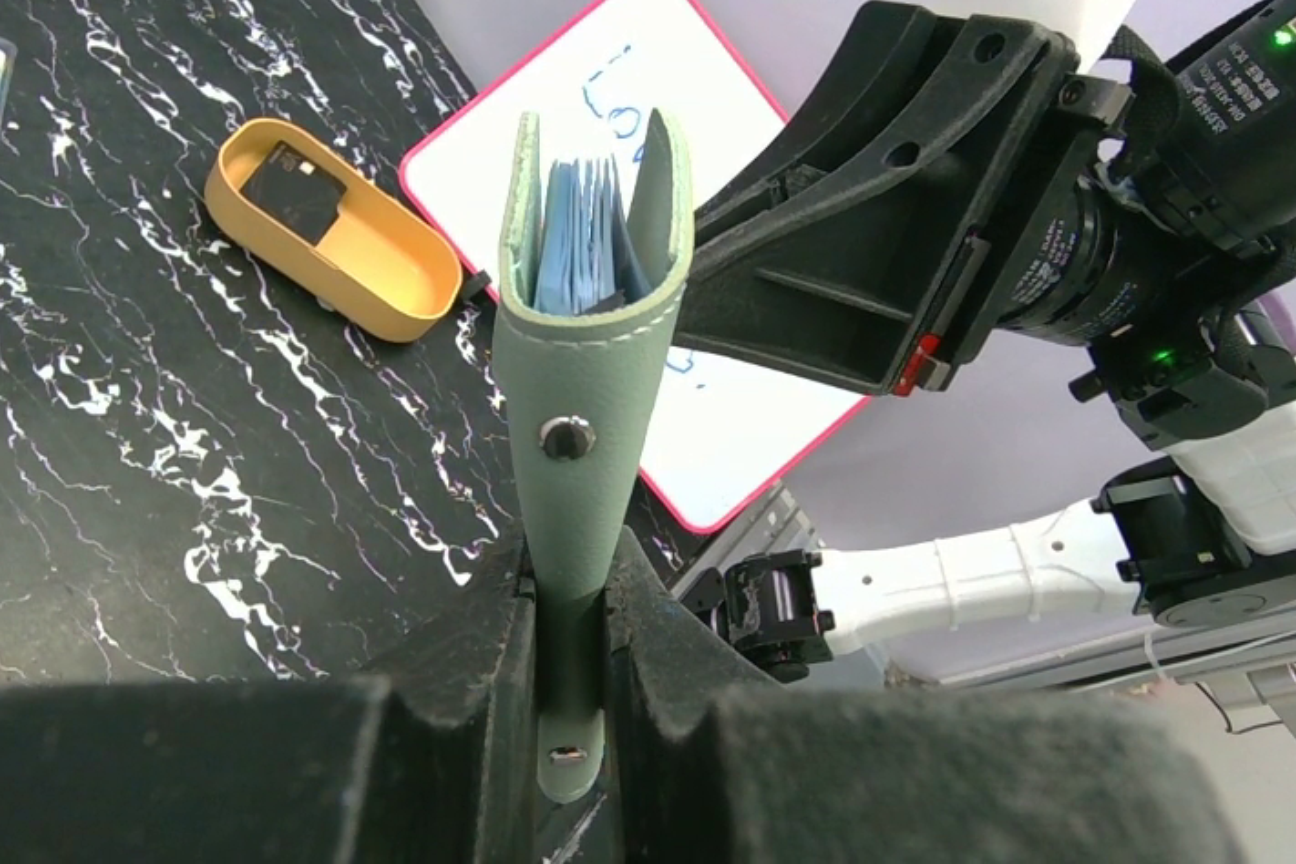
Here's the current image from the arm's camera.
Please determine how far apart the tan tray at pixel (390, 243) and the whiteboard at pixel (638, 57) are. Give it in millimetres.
266 mm

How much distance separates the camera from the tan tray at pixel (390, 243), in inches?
25.3 in

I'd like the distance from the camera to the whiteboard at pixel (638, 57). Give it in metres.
0.673 m

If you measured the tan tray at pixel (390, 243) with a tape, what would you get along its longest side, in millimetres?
195 mm

